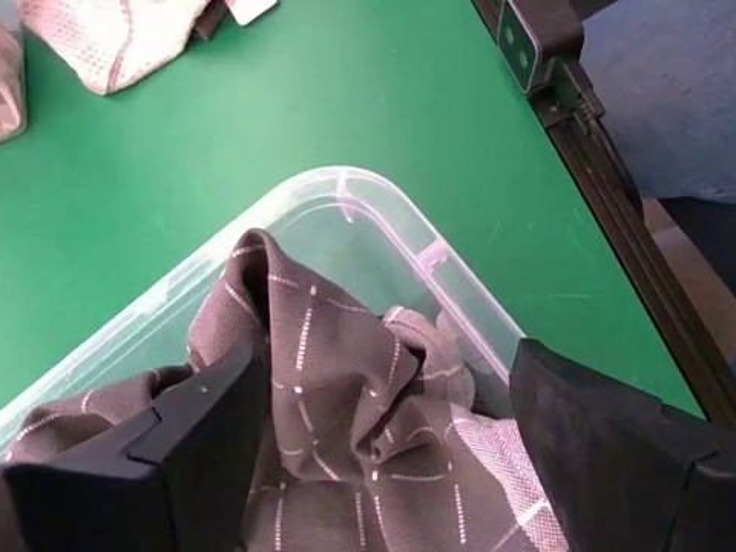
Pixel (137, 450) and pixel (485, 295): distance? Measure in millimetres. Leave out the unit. 114
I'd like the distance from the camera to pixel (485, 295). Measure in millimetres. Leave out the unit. 152
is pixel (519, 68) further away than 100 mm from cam Yep.
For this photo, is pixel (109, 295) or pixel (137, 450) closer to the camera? pixel (137, 450)
